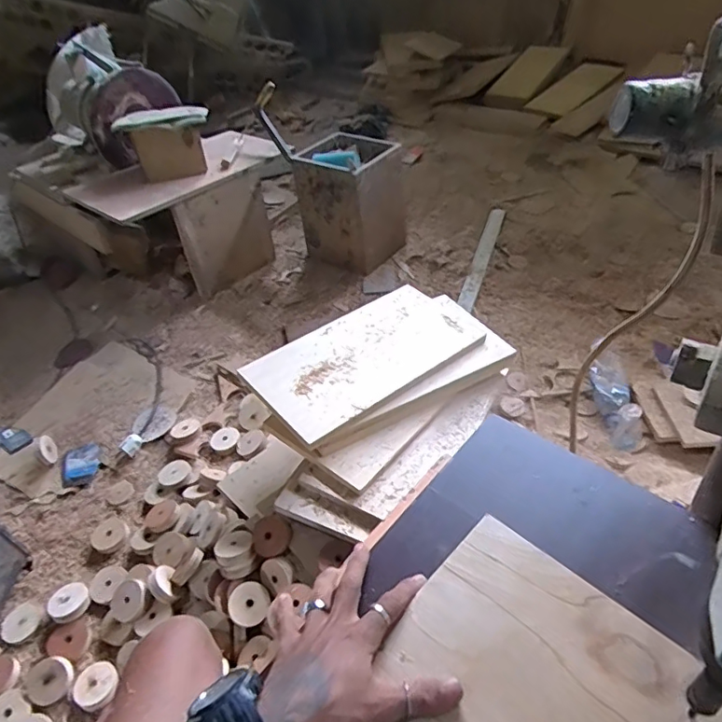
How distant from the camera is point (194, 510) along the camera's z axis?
1022 mm

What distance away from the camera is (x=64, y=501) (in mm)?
1131

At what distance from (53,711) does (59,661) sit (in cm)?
6.8

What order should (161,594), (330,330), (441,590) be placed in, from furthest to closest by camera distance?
(330,330), (161,594), (441,590)

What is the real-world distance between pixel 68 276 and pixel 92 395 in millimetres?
662

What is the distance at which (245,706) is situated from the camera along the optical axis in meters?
0.322

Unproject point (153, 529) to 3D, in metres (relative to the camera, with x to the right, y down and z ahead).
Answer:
(-0.396, 0.321, 1.014)

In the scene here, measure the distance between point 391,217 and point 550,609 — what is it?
1327 mm

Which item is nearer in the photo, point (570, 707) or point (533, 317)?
point (570, 707)

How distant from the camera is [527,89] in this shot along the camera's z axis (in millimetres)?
2572

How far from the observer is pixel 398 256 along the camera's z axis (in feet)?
5.454

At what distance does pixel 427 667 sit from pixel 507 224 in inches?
61.88

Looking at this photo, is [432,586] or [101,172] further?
[101,172]

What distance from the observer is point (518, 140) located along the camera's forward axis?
2.236m

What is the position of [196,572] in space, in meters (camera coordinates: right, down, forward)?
(-0.282, 0.362, 0.909)

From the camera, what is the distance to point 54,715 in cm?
82.6

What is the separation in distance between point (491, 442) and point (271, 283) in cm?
117.8

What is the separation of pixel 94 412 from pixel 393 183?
1000 mm

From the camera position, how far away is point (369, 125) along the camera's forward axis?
260.2 cm

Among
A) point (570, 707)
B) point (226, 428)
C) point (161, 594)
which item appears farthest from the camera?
point (226, 428)

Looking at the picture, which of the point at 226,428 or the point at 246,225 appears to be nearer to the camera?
the point at 226,428

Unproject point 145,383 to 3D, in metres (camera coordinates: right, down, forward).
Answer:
(-0.546, 0.058, 1.344)

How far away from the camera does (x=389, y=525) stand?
51.8cm
